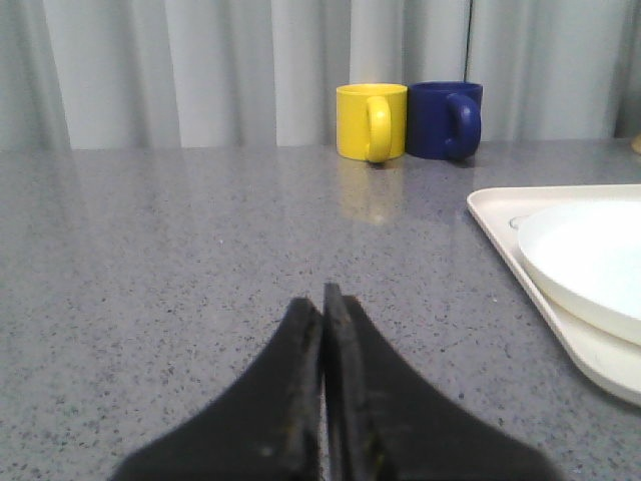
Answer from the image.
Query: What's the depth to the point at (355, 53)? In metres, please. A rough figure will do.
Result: 0.63 m
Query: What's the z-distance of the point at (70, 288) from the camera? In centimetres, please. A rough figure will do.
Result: 33 cm
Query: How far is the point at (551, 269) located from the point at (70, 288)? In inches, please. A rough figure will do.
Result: 13 in
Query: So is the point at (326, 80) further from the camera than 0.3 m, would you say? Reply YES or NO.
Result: YES
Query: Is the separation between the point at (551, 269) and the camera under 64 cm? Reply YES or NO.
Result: YES
